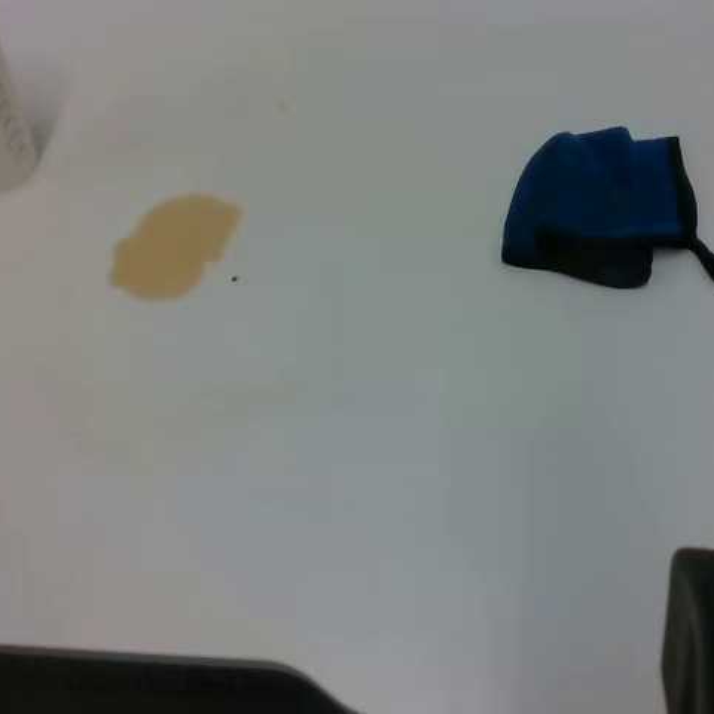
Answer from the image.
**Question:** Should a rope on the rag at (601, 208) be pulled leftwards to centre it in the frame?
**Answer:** Yes.

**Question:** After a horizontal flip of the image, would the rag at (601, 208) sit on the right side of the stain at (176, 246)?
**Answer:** No.

